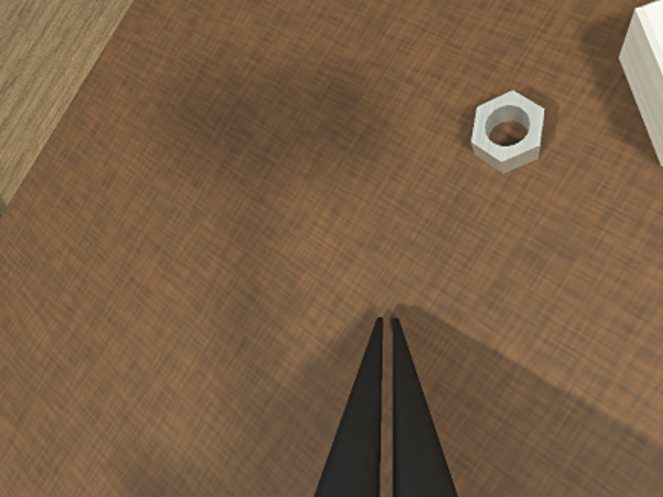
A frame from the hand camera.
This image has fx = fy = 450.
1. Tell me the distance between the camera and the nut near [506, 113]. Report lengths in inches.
~5.2 in.
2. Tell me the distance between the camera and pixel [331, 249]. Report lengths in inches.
~6.0 in.
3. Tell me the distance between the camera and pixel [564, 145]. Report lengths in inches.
~5.0 in.
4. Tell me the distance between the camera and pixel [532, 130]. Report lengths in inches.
~4.8 in.
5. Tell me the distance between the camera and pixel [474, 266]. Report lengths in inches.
~5.2 in.
